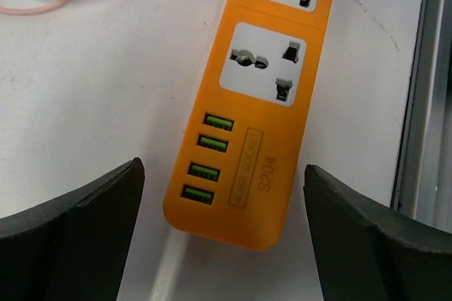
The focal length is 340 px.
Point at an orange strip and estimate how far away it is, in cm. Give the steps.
Pixel: (255, 94)
Endpoints: (205, 69), (310, 97)
Size in pixels = √((310 - 205)² + (97 - 69)²) = 109 px
Physical size ≈ 4.8 cm
Distance from the camera = focal length · physical size / size in pixels = 340 · 4.8 / 109 = 15.0 cm
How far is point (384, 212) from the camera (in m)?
0.09
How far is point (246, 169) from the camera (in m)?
0.14
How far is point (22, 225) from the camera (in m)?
0.08
